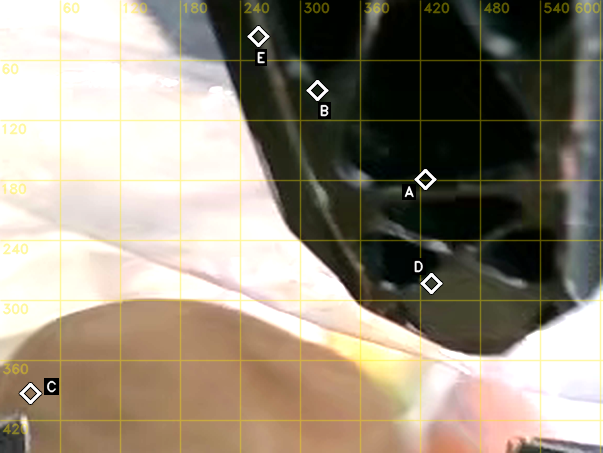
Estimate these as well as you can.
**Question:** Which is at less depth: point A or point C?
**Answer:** It's point A.

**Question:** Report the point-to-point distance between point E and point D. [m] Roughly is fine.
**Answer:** approx 0.03 meters

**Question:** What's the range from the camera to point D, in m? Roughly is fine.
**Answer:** Close to 0.08 meters.

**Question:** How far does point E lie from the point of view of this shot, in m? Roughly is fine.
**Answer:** Estimated at 0.06 meters.

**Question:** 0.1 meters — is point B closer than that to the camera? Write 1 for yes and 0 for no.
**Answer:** 1

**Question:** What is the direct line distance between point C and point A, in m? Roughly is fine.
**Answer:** Approximately 0.12 meters.

